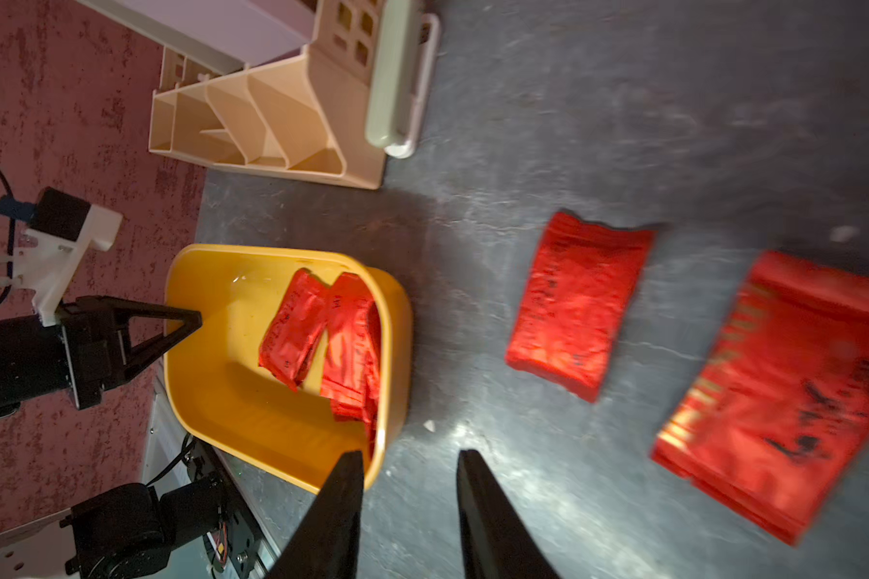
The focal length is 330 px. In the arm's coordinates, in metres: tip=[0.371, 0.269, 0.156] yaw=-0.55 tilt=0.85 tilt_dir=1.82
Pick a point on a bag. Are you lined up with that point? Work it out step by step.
Bag: pixel (767, 429)
Spot straight below the gripper: (551, 389)
Error right in the picture ≈ 0.092 m
Error up in the picture ≈ -0.002 m
Picture right, in the arm's axes = (cos(yaw), sin(yaw)) = (cos(-0.55), sin(-0.55)) = (0.853, -0.523)
Picture up, in the arm's axes = (-sin(yaw), cos(yaw)) = (0.523, 0.853)
Move = error right × picture right + error up × picture up = 0.092 × (0.853, -0.523) + (-0.002) × (0.523, 0.853) = (0.077, -0.050) m
Goal = tip + move = (0.371, 0.269) + (0.077, -0.050) = (0.448, 0.219) m
Distance to move = √(0.077² + (-0.050)²) = 0.092 m
Lined up (within 0.02 m)? 0.092 ≥ 0.02, so no
